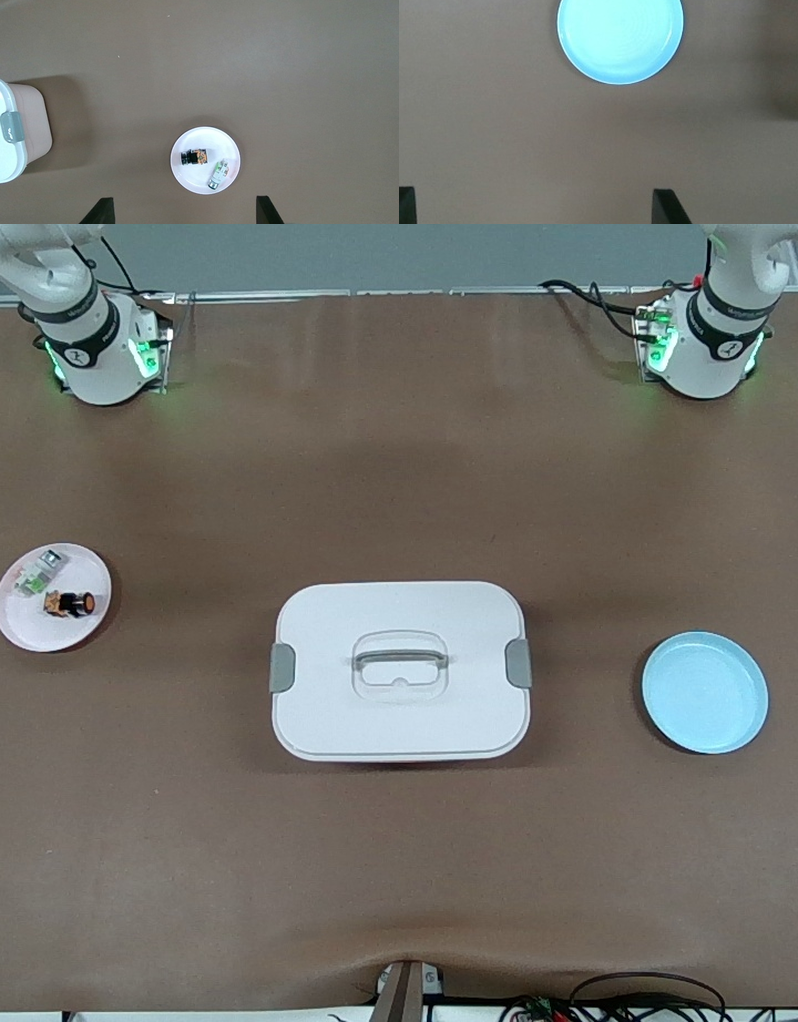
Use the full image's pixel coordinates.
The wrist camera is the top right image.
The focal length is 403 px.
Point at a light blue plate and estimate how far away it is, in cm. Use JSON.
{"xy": [622, 21], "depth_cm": 60.9}
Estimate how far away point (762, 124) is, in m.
0.626
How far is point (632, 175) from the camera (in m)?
0.648
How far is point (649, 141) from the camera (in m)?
0.639
